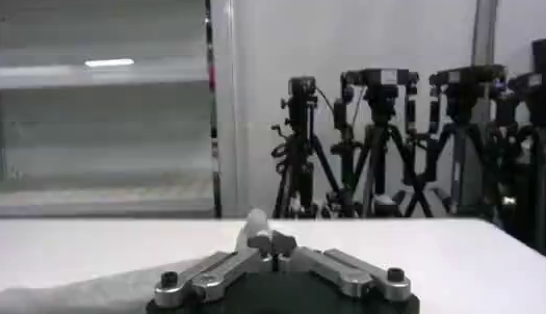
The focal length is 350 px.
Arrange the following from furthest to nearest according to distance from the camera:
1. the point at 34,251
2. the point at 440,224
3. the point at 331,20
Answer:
the point at 331,20 → the point at 440,224 → the point at 34,251

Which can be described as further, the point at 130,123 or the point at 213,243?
the point at 130,123

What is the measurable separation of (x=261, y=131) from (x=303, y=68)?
328 millimetres

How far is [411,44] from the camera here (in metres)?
1.53

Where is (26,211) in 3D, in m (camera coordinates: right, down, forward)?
(-0.719, 0.158, 0.967)

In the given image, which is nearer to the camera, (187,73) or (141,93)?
(187,73)

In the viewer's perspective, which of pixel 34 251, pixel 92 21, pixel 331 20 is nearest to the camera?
pixel 34 251

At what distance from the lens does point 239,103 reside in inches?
58.09

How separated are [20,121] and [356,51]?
1.40 meters

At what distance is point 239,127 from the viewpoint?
57.65 inches

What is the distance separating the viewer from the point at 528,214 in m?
1.10

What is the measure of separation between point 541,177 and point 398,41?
0.77 meters

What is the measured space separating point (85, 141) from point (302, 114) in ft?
2.85

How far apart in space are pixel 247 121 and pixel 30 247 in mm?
1079

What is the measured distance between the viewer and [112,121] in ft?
4.30

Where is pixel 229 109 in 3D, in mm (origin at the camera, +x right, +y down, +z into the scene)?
(-172, -183, 1346)

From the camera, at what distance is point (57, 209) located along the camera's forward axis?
0.97 m

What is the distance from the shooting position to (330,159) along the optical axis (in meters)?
1.43

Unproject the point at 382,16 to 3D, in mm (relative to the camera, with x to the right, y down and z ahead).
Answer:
(466, -602, 1507)

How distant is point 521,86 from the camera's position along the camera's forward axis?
46.40 inches

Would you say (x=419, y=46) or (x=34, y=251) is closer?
(x=34, y=251)

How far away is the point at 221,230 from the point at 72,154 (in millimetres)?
1051

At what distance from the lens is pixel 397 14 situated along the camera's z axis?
4.949ft
